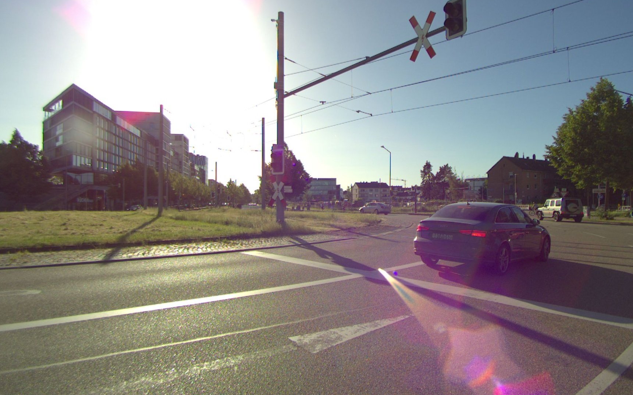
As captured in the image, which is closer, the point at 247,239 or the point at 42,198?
the point at 247,239

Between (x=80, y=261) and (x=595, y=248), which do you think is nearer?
(x=80, y=261)

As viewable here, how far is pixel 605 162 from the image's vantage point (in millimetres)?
29785

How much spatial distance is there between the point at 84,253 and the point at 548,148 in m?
39.6

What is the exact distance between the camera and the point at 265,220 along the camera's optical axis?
13989 millimetres

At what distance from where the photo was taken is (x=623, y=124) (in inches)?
1167

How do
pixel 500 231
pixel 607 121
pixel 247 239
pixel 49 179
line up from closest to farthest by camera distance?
pixel 500 231 < pixel 247 239 < pixel 607 121 < pixel 49 179

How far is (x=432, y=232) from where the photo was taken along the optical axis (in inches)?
274

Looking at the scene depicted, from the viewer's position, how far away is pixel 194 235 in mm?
11389

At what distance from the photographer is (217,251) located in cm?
934

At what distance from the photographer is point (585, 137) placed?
32.5m

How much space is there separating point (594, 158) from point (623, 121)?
3509mm

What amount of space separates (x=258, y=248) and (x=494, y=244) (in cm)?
591

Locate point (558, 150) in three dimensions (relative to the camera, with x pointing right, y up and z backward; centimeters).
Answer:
(2303, 426, -3414)

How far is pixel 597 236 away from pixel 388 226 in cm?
816

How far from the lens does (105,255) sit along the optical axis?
849 cm

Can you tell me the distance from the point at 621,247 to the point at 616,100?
27675 millimetres

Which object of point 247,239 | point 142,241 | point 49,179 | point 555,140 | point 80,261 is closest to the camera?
point 80,261

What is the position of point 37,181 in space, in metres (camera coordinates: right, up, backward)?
(-44.06, 2.38, -57.72)

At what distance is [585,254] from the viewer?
9562 mm

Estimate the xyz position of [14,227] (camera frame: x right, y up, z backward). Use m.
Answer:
(-11.26, -1.06, -13.64)

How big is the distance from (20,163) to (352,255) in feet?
218

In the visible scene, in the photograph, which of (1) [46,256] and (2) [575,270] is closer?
(2) [575,270]
